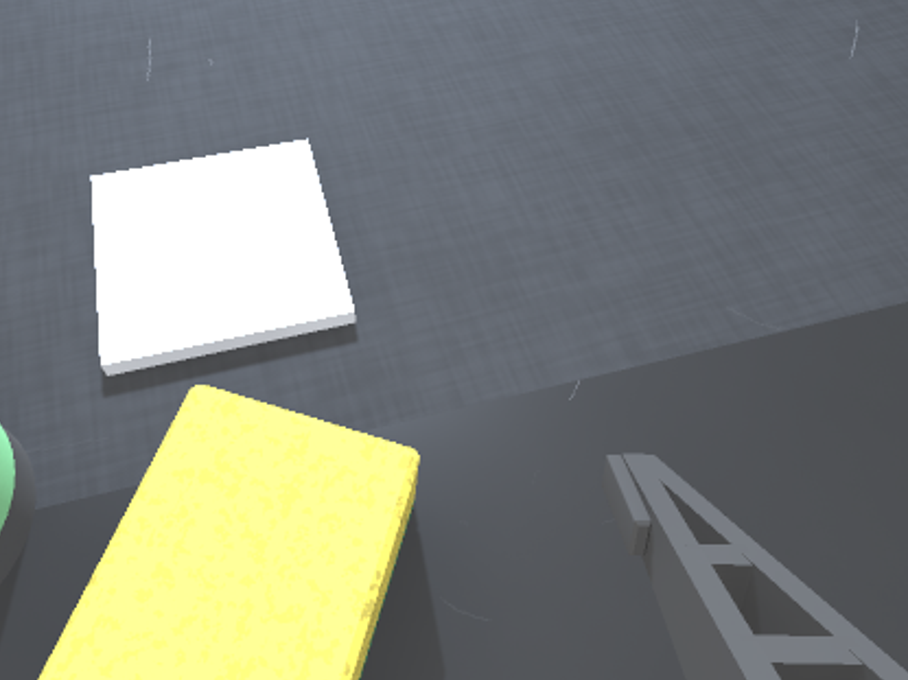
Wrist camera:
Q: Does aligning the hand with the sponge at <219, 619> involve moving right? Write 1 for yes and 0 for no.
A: 0
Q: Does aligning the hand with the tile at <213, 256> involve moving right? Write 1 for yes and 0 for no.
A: 0
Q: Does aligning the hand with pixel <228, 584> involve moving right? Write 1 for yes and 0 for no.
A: 0
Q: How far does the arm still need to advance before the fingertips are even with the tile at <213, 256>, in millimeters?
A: Approx. 137 mm
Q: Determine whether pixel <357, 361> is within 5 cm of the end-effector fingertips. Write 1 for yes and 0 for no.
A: 0
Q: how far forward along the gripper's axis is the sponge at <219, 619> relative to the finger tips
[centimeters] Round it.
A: Approx. 2 cm
